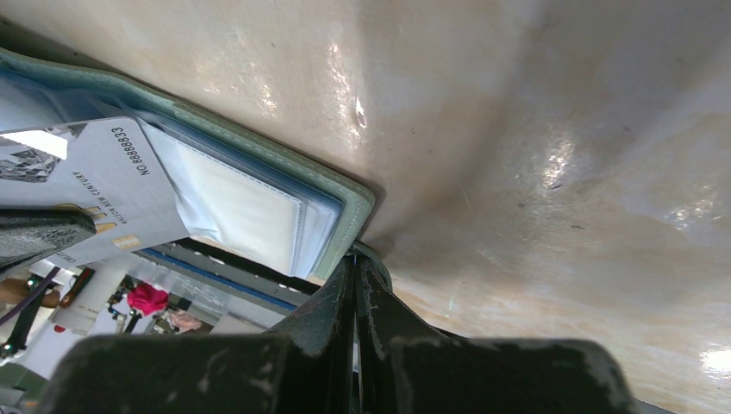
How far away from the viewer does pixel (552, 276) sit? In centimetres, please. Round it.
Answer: 10 cm
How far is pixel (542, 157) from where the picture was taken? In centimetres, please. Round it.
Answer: 7 cm
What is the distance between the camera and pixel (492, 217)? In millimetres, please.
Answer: 89 mm
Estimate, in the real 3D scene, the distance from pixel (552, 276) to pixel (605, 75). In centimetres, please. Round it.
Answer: 7 cm
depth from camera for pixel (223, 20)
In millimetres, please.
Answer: 66 mm
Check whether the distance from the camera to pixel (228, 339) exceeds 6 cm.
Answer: no
